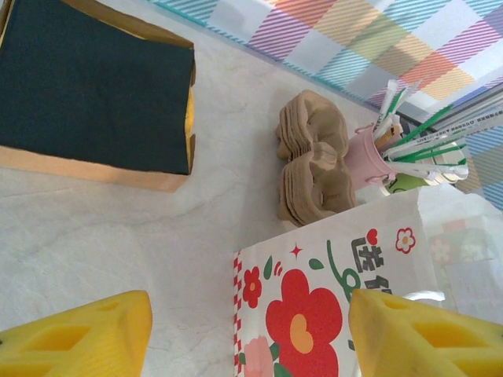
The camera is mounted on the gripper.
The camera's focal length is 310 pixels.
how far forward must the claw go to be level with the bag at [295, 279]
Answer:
15.9 cm
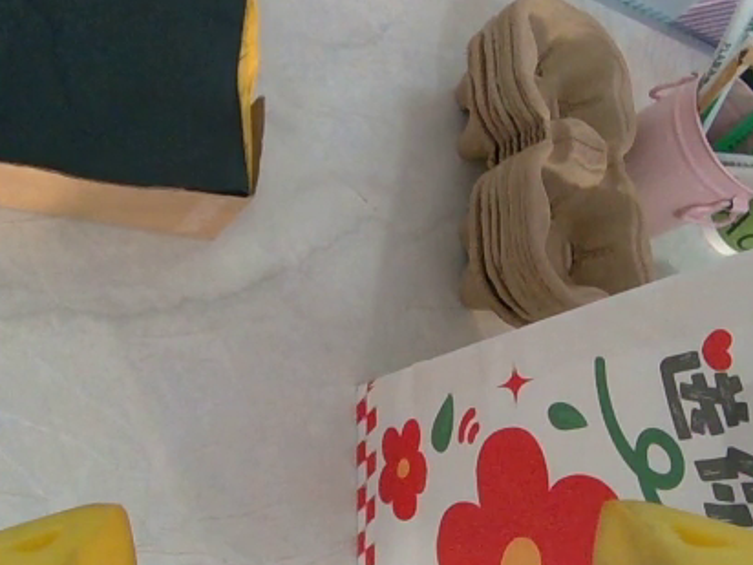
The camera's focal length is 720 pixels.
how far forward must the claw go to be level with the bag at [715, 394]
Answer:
10.3 cm
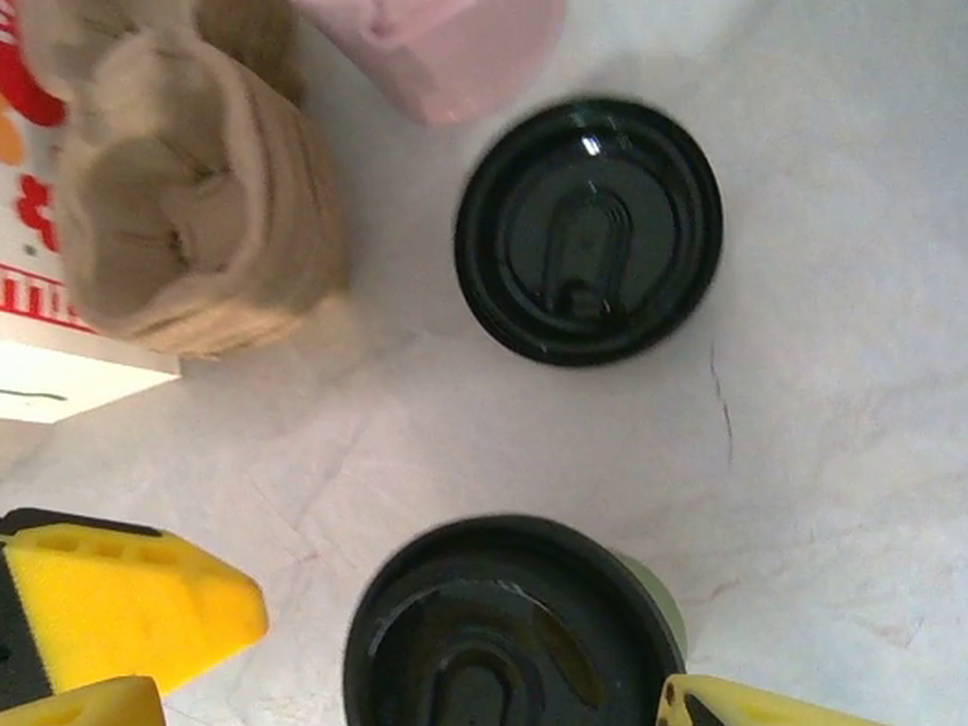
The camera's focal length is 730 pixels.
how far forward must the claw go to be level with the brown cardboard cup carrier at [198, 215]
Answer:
26.3 cm
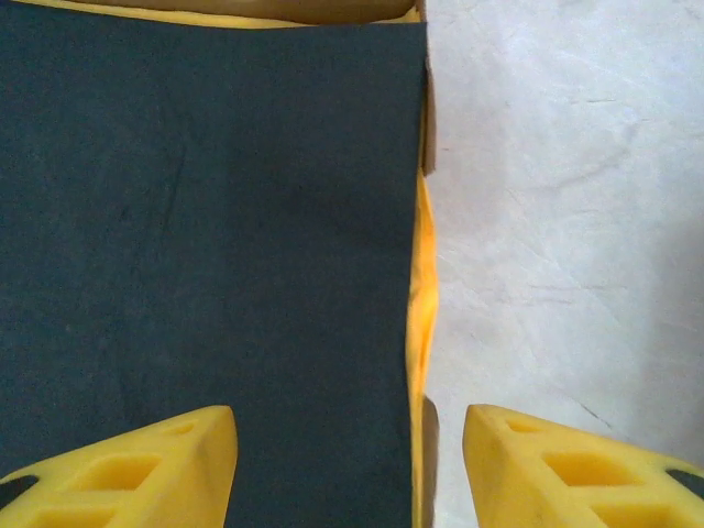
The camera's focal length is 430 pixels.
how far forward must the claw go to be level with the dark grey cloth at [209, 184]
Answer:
8.4 cm
